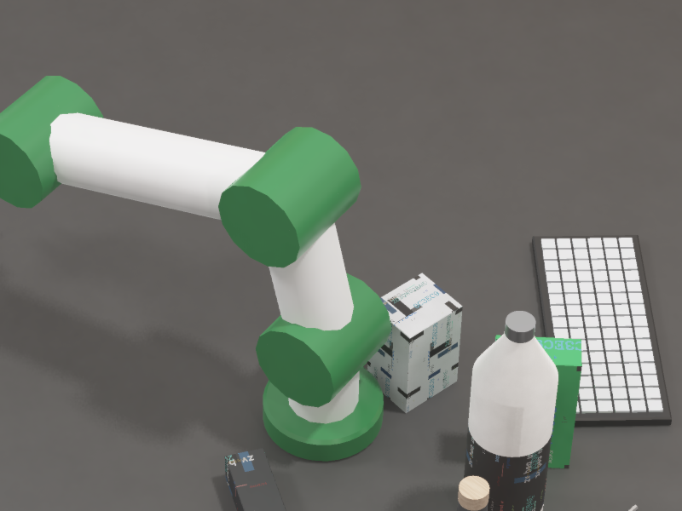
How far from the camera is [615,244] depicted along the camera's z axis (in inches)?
109.67

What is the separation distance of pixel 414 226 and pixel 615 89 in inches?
14.90

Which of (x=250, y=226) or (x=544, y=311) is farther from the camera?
(x=544, y=311)

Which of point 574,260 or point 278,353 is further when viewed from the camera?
point 574,260

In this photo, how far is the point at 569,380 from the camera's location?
2450mm

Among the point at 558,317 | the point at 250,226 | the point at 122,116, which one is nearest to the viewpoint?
the point at 250,226

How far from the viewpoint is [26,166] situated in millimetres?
2471

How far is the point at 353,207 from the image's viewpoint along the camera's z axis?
2851 millimetres

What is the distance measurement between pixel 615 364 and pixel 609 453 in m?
0.124

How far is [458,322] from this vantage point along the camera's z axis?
257.0cm

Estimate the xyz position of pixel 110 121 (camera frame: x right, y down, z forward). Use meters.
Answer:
(-0.250, -0.146, 2.484)

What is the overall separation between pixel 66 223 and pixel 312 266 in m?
0.523

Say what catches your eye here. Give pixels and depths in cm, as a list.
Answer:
- box (418, 343): 253.8 cm
- bottle (512, 417): 231.7 cm

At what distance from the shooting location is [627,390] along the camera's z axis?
2.619 m

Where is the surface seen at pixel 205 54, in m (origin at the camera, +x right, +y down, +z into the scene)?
(-0.181, -0.270, 3.061)

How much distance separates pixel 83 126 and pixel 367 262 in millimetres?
460

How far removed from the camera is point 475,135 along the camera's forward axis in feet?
9.682

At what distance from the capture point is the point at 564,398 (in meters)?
2.470
